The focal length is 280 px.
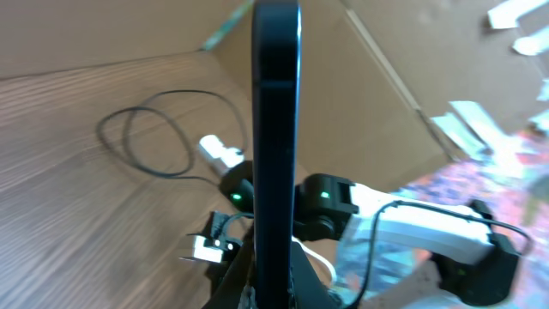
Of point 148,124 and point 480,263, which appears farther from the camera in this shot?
point 148,124

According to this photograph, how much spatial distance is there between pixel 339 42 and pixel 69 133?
761mm

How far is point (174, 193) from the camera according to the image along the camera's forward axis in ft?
1.842

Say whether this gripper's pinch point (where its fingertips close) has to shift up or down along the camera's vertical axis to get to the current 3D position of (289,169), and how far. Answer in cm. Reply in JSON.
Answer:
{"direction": "up", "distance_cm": 3.0}

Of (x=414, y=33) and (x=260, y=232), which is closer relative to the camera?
(x=260, y=232)

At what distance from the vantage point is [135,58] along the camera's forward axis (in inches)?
26.67

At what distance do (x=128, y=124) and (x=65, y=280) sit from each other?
30.4 centimetres

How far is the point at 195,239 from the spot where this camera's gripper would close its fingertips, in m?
0.235

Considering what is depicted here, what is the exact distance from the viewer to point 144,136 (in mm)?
579

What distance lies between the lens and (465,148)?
0.908 m

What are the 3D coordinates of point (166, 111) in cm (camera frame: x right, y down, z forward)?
(-26.1, -10.5, 66.8)

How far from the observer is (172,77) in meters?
0.752

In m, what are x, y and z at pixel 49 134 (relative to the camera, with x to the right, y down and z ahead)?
(-0.361, -0.033, 0.440)

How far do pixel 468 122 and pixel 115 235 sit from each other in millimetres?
995

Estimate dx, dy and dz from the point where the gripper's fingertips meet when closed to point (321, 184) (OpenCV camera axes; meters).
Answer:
(0.062, 0.006, 0.278)

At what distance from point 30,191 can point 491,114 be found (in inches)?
44.17

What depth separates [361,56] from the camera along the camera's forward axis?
88.0 cm

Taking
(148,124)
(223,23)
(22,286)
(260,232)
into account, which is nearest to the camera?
(260,232)

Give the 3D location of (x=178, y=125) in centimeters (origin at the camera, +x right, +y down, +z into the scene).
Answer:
(-23.3, -7.1, 67.2)

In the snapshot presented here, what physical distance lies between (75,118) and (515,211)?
4.267 ft

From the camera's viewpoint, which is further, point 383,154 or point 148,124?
point 383,154

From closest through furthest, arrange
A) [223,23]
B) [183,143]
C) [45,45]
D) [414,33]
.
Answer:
[45,45]
[183,143]
[414,33]
[223,23]

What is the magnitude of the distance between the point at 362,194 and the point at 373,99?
62.9cm

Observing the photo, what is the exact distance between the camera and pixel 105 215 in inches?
17.31

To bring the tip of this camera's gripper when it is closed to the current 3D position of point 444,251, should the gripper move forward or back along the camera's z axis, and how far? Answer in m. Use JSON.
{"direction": "forward", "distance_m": 0.278}

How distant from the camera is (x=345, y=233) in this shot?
36.5cm

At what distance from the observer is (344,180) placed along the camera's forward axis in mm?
392
